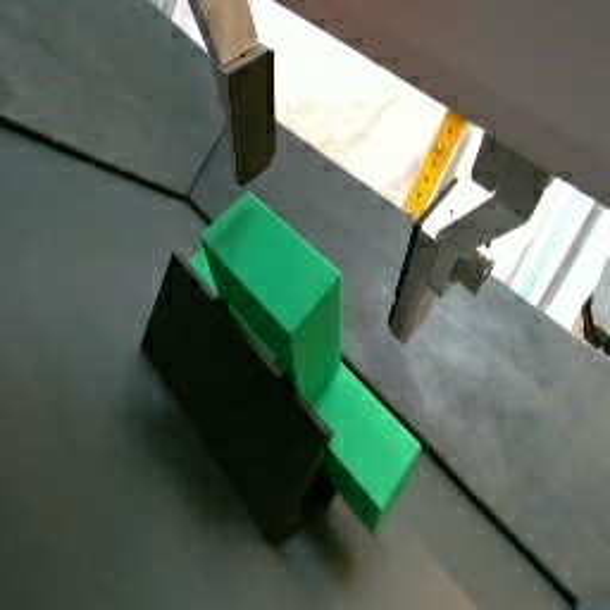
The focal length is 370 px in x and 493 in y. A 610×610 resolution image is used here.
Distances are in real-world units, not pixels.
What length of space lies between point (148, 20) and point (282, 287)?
19.54 inches

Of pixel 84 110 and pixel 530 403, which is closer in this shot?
pixel 530 403

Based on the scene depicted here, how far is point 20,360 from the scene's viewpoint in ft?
0.533

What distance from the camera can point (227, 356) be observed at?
18.6cm

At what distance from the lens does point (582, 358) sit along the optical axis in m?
0.395

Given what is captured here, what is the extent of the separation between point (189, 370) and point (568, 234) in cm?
49.1

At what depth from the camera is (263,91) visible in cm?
14.5

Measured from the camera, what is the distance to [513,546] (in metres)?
0.314

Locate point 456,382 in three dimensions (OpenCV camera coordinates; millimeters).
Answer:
(165, 58, 386)

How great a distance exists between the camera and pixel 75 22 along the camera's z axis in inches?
16.44

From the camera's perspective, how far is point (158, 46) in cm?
51.7

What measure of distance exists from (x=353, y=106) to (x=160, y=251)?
42.1 cm

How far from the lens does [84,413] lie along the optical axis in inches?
6.38

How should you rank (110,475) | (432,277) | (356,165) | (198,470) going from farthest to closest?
(356,165) > (198,470) > (110,475) > (432,277)

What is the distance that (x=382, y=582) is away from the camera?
0.191 m

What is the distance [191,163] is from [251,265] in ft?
1.448

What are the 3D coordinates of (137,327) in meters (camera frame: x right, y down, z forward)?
(-0.102, 0.009, 0.235)

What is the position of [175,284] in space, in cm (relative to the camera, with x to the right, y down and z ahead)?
(-6.9, -1.0, 20.8)

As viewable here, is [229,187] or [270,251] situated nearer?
[270,251]

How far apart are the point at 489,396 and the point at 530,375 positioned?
0.051 m

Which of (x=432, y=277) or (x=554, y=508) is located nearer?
(x=432, y=277)

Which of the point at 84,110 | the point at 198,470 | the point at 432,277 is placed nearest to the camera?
the point at 432,277

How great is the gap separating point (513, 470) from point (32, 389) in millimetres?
372
